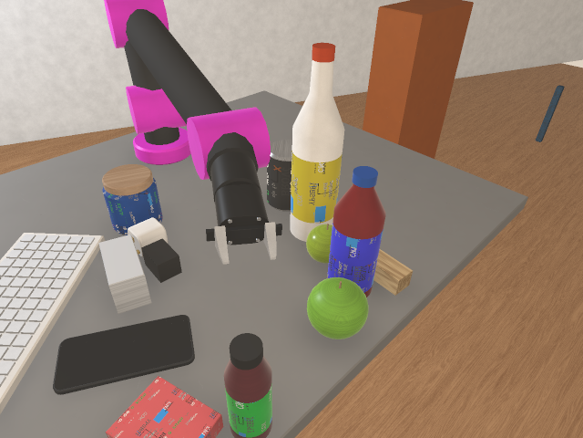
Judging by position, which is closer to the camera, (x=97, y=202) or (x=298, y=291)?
(x=298, y=291)

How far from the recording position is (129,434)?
1.383 ft

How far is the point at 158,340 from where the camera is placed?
0.532m

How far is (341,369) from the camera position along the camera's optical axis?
516 millimetres

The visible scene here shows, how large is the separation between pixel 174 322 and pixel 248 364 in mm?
217

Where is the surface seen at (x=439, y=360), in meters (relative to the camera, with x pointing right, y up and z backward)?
(0.481, -0.460, -1.386)

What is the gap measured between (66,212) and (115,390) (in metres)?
0.393

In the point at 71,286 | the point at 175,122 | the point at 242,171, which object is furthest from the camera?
the point at 175,122

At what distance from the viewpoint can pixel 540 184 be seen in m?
2.276

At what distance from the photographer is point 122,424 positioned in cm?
42.9

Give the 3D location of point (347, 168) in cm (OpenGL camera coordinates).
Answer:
(11.9, 10.7, -90.3)

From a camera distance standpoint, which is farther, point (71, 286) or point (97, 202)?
point (97, 202)

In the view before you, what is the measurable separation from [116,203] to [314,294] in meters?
0.349

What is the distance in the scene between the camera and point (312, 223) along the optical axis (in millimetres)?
680

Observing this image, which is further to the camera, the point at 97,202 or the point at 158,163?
the point at 158,163

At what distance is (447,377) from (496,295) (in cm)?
45.6

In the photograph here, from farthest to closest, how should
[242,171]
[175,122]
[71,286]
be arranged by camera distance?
[175,122] → [71,286] → [242,171]

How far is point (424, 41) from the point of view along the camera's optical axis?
182.1cm

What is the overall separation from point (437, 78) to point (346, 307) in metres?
1.845

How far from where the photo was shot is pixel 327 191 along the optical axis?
64.9 cm

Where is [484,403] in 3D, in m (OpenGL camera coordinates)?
(0.574, -0.549, -1.270)

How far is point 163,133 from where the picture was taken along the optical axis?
88.0 cm

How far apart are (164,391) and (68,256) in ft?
0.972
